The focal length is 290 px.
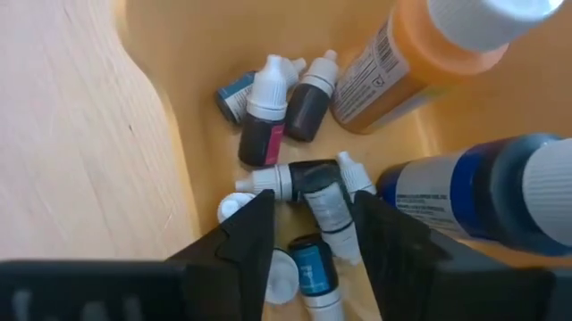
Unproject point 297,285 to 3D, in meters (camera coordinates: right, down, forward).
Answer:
(0.005, 0.047, 0.107)

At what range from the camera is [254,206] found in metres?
0.089

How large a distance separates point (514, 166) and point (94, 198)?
16.6 centimetres

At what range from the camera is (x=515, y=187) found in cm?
7.7

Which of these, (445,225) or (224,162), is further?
(224,162)

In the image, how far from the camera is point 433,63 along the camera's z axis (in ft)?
0.276

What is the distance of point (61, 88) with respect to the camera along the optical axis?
14.3 centimetres

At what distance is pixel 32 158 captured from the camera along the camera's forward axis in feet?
0.448

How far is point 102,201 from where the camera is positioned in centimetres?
13.8

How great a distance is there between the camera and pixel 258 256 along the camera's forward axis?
80mm

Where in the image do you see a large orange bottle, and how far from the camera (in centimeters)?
(420,61), 8.6 centimeters

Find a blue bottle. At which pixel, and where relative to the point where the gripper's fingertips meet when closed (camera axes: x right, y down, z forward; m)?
[473,201], offset (0.047, -0.006, -0.022)

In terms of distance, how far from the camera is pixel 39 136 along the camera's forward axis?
0.453 feet

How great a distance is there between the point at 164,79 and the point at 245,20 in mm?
41

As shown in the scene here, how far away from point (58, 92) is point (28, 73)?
17mm

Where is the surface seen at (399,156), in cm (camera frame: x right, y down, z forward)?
(6.3, -0.2, 15.8)

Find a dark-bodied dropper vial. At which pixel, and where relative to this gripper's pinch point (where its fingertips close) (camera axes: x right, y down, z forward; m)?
(312, 182), offset (0.001, -0.009, 0.012)

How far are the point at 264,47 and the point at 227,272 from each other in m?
0.105

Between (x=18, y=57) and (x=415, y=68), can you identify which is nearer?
(x=415, y=68)
